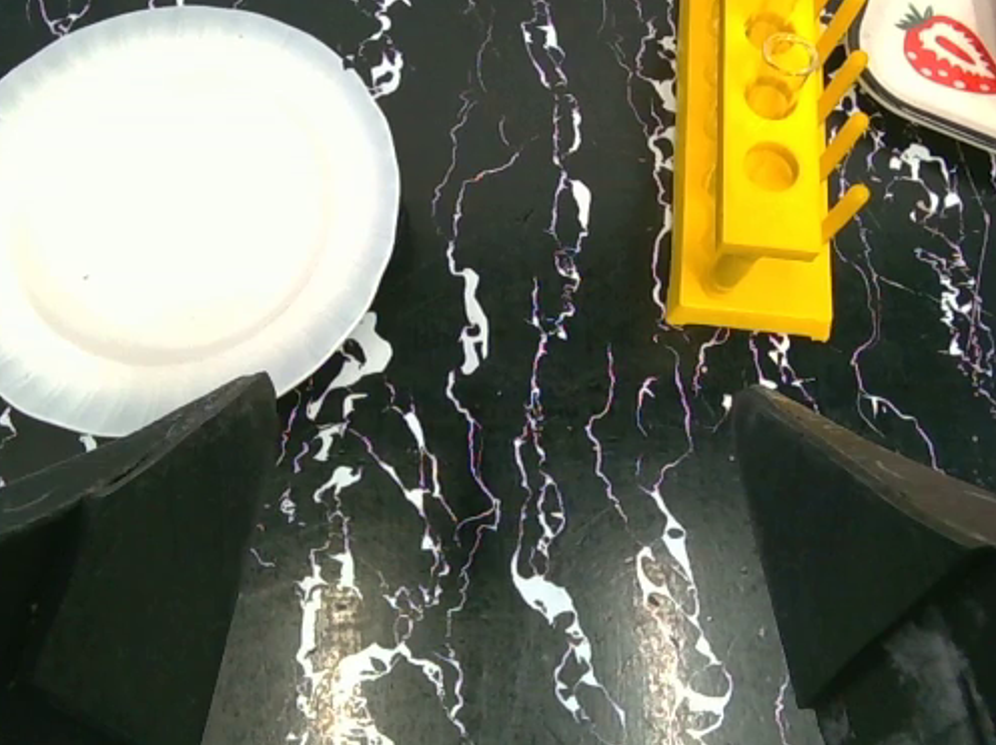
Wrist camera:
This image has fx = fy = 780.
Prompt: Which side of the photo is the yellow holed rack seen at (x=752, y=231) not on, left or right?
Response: left

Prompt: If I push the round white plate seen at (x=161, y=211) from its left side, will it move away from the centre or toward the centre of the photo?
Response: toward the centre

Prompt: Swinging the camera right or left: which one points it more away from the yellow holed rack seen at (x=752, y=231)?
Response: left

